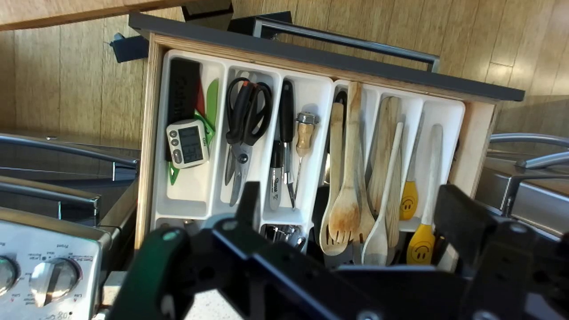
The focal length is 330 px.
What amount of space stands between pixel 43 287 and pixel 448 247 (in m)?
0.702

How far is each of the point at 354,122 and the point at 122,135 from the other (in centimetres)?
103.1

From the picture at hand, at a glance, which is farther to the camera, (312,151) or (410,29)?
(410,29)

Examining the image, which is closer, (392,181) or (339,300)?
(339,300)

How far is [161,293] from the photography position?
0.277ft

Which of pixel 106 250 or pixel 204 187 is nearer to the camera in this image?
pixel 106 250

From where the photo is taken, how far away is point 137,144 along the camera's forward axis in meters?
1.288

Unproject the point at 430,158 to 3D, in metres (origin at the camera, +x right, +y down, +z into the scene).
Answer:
(0.297, -0.006, 0.670)

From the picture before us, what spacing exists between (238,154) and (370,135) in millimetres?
249

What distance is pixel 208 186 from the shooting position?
0.604 metres

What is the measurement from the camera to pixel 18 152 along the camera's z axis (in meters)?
0.830

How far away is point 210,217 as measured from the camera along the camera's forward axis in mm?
583

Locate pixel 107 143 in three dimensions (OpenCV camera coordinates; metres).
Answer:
(-0.691, -0.067, 1.264)

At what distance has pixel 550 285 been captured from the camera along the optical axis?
0.113 metres

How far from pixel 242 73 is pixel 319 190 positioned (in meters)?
0.258

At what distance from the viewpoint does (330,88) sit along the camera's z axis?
576 mm

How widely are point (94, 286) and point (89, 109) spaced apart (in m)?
1.004

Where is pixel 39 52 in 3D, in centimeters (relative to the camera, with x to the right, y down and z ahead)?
(-87.9, -38.9, 116.5)

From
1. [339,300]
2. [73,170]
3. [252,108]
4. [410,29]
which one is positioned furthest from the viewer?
[410,29]

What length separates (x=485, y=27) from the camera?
1.447m

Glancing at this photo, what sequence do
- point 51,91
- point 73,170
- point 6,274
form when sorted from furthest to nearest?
point 51,91, point 73,170, point 6,274

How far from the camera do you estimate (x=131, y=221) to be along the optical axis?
0.600 metres

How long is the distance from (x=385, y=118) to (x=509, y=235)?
1.776 ft
